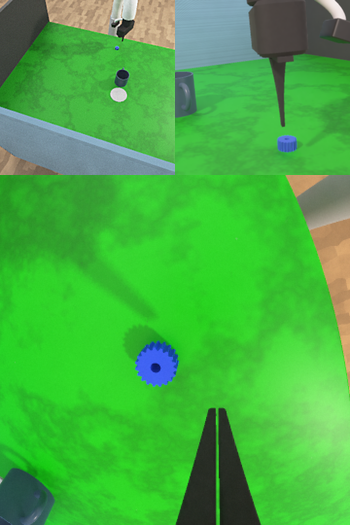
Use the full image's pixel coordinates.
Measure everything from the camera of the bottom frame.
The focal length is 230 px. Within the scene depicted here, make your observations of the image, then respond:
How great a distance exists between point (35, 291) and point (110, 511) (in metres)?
0.26

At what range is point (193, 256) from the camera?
13.8cm

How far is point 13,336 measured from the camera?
0.17 meters

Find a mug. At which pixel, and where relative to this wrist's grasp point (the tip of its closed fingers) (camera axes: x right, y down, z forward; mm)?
[20,501], offset (-221, 145, 83)

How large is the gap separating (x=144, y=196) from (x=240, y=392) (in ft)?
0.51

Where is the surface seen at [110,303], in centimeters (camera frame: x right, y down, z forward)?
(-4.5, -3.1, 15.4)

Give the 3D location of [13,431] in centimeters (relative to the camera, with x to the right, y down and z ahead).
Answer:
(-19.1, 8.9, 21.4)

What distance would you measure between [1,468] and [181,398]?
31.6 cm

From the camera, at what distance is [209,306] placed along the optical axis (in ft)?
0.48

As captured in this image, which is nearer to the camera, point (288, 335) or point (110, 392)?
point (288, 335)

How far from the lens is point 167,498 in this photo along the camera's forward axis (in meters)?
0.22

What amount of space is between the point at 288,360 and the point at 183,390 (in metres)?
0.08

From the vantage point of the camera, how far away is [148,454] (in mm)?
196

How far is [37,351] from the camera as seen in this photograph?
0.17 m

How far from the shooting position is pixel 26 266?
0.15m

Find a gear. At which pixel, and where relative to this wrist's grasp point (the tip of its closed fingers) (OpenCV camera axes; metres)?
(161, 358), offset (-0.030, -0.027, 0.031)

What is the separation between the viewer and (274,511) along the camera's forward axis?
0.22 metres
